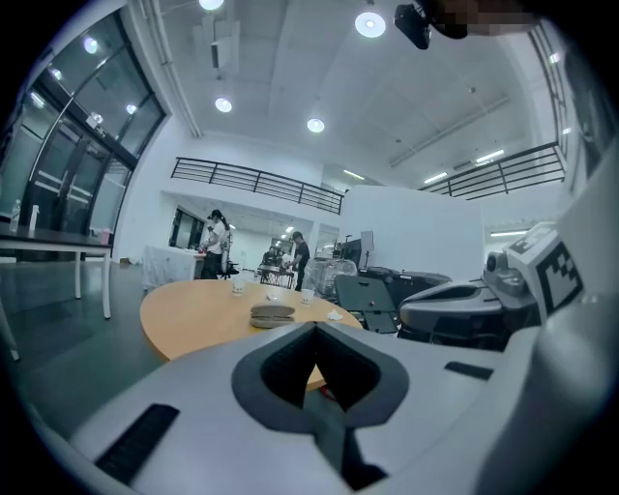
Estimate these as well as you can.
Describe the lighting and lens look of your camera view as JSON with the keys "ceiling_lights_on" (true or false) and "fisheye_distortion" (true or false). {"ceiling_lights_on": true, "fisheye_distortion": true}
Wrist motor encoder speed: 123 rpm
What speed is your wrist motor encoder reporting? 123 rpm
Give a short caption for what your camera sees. Robot gripper facing a round wooden table indoors
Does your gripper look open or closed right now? Partly open
which one is more distant point (358, 334) or the case @ (271, 316) the case @ (271, 316)
